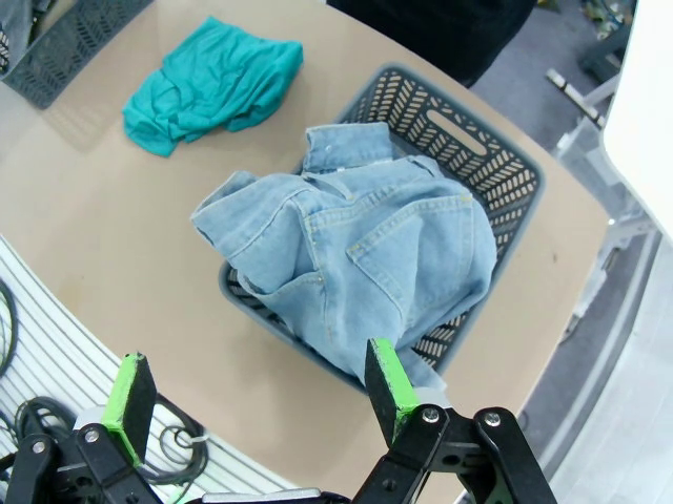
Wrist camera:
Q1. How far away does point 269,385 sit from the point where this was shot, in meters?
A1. Somewhere near 0.440 meters.

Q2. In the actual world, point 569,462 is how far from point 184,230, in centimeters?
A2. Just about 164.4 centimeters.

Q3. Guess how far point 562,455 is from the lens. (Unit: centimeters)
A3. It's about 127.9 centimeters away.

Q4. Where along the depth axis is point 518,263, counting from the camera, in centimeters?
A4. Point 518,263 sits about 48.4 centimeters away.

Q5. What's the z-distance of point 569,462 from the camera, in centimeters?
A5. The camera is 122.2 centimeters from point 569,462.

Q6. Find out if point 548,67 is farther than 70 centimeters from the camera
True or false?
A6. true

